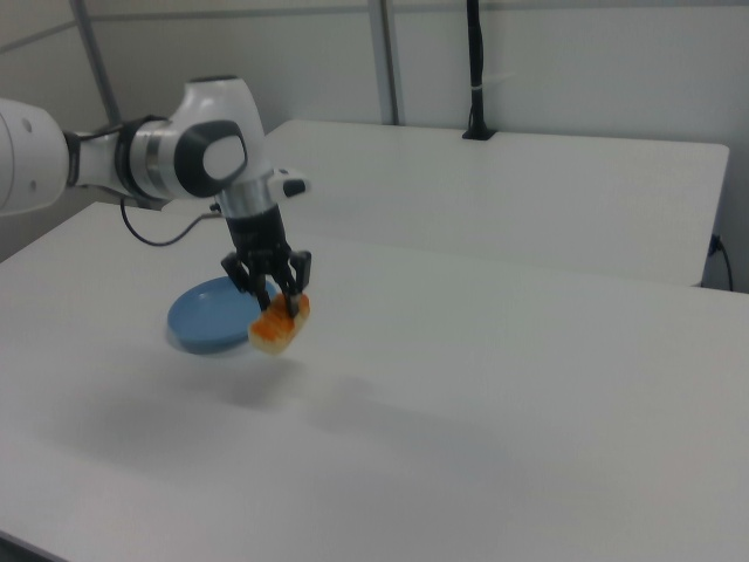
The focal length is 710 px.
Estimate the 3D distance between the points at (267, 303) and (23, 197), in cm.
46.5
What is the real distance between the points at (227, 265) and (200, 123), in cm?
25.4
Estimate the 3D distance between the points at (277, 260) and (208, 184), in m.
0.19
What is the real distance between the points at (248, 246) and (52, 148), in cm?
35.0
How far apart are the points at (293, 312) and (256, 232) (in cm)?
14.4
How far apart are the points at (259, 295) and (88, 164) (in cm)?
31.7
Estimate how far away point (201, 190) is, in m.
0.85
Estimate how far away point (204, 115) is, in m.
0.85
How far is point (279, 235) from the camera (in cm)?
98.8
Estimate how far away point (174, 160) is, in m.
0.82
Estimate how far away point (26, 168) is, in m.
0.63
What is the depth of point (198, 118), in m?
0.85
